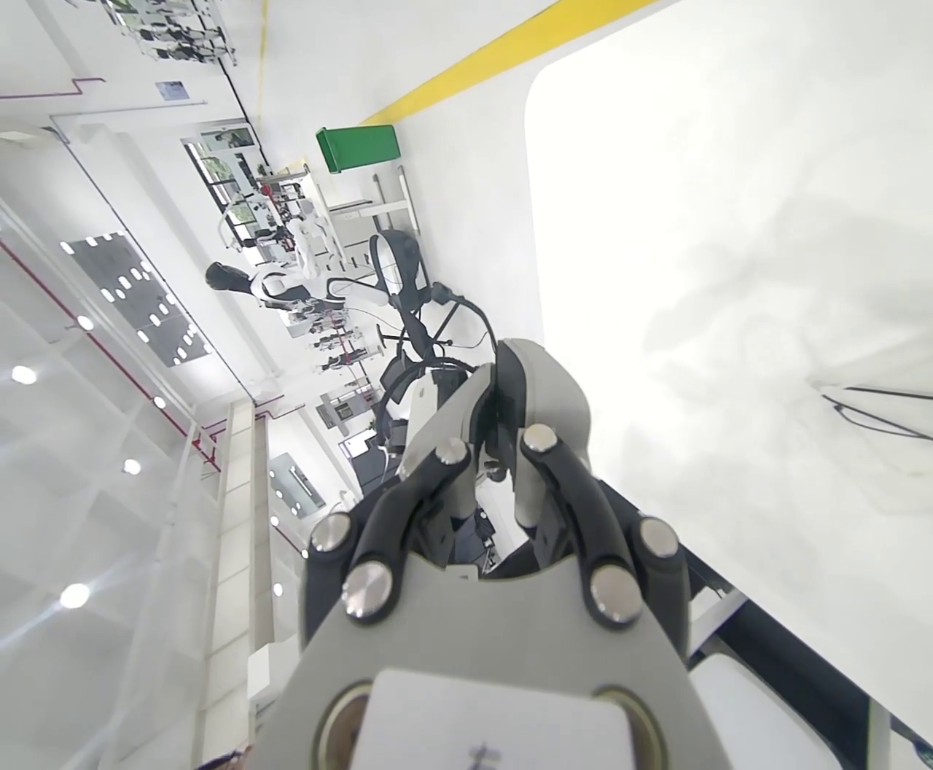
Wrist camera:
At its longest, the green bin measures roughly 1.6 feet.
